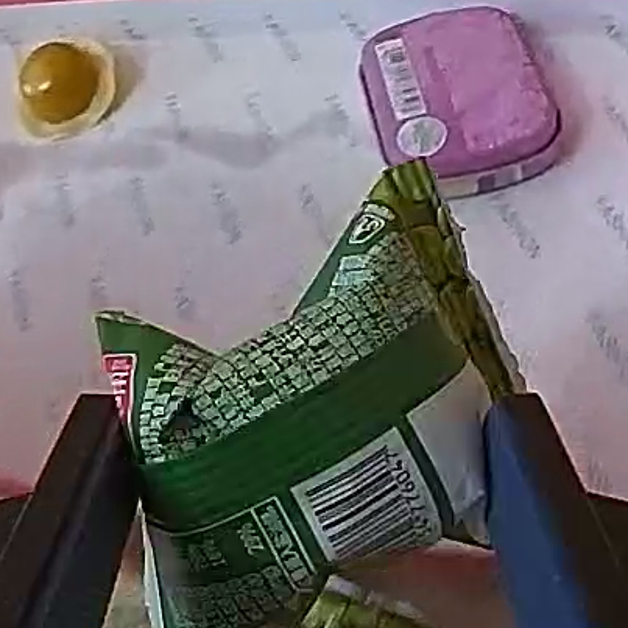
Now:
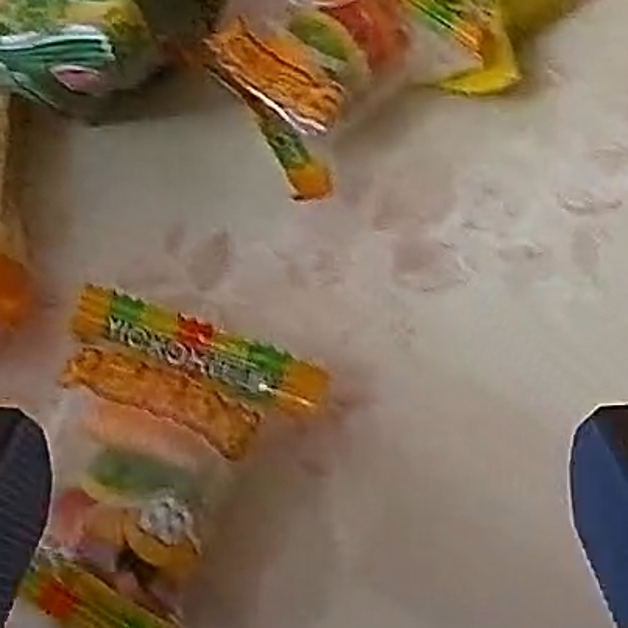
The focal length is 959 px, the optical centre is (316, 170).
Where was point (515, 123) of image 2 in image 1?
out of view
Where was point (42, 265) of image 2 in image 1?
out of view
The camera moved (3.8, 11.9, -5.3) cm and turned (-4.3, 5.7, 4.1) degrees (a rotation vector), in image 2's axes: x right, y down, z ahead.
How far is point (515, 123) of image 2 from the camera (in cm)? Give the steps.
Same point in image 1: out of view, so can't triangulate
Depth by eye ≈ 19.9 cm
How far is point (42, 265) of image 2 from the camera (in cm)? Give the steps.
Same point in image 1: out of view, so can't triangulate
Depth by eye ≈ 20.1 cm
